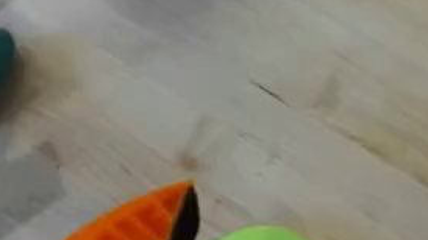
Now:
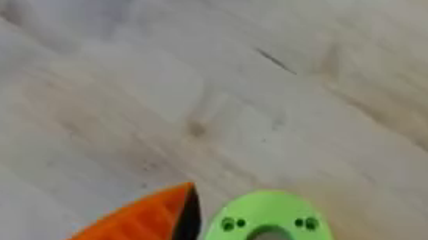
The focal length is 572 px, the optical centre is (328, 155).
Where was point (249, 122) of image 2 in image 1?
[243, 156]
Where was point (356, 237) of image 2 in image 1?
out of view
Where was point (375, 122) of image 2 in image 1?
[374, 157]
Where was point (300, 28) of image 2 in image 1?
[297, 63]
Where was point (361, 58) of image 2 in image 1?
[359, 93]
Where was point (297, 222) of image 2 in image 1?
out of view
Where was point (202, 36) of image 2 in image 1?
[197, 69]
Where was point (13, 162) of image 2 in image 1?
out of view
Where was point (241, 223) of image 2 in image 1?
out of view
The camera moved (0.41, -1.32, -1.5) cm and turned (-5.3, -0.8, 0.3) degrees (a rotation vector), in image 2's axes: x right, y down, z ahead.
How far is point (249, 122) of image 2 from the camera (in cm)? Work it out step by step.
Same point in image 1: (243, 156)
Lens distortion: small
With the camera's turn undone = (243, 156) rotated by (5.3, 0.8, -0.3) degrees = (251, 103)
Disparity in y = 103 − 122 = -19 px
Pixels from centre = 103 − 155 = -52 px
Depth = (focal length × move down − pixels from centre × move ahead) / disparity = (572 × (-1.32) − (-52) × (-1.5)) / (-19) = (-755.04 − 78) / (-19) = -833.04 / (-19) = 43.8 cm
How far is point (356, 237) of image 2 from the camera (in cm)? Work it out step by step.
Same point in image 1: out of view, so can't triangulate
Estimated depth ≈ 41.7 cm
